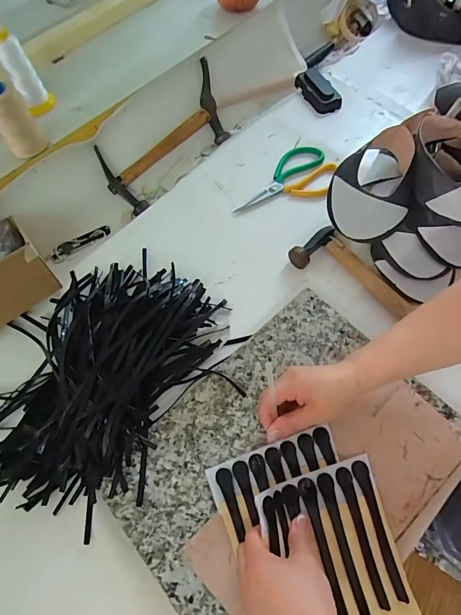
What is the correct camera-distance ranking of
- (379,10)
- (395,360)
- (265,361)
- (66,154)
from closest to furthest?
(395,360)
(265,361)
(66,154)
(379,10)

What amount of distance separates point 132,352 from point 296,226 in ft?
1.097

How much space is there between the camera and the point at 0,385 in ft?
1.736

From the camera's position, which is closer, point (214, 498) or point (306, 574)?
point (306, 574)

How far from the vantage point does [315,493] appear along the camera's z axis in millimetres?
422

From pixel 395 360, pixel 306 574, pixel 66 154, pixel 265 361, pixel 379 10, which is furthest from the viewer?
pixel 379 10

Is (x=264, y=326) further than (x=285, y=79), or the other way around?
(x=285, y=79)

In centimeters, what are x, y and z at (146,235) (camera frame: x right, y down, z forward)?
(-13.6, -11.7, 61.2)

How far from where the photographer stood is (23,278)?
547 millimetres

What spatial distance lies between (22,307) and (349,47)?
88.5 cm

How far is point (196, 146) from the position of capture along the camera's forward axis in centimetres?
73.8

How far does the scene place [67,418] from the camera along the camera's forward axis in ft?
1.490

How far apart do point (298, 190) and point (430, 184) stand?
8.29 inches

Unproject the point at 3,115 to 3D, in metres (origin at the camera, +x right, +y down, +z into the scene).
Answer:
(-0.325, -0.276, 0.541)

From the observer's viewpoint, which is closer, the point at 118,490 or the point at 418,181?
the point at 118,490

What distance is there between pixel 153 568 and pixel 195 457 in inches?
4.74

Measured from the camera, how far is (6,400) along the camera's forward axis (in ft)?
1.696

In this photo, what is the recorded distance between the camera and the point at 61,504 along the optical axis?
46.0cm

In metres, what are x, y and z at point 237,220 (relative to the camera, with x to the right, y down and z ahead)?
(0.012, -0.145, 0.633)

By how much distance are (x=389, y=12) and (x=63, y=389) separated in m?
1.038

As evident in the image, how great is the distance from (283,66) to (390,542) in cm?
85.0

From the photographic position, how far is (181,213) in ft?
2.072

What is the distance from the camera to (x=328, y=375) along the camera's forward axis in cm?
42.0
